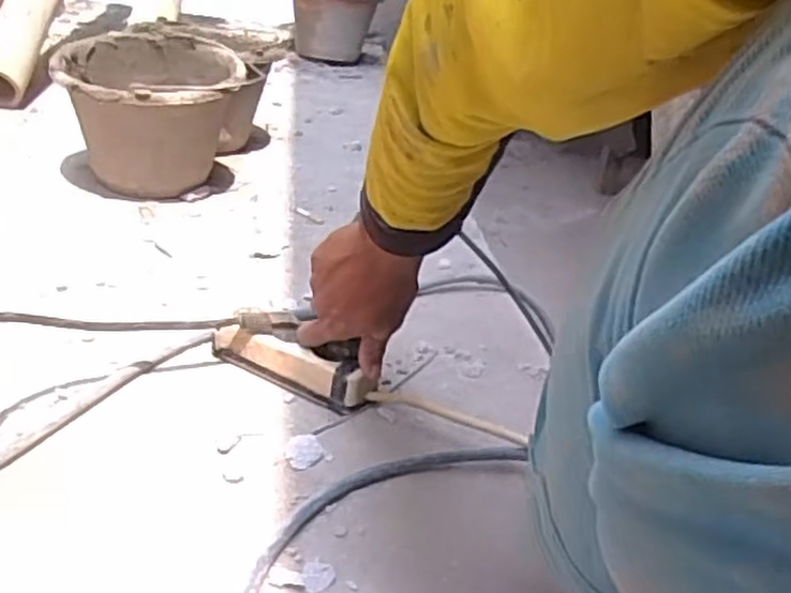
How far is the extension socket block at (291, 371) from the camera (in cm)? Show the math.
Edge pixels: (218, 331), (369, 395)
True span ≈ 14.2 cm
Span in pixels = √((369 − 218)² + (395 − 331)²) = 164 px
Focal length ≈ 770 px
Depth = focal length × true span / span in pixels = 770 × 14.2 / 164 = 66.7 cm
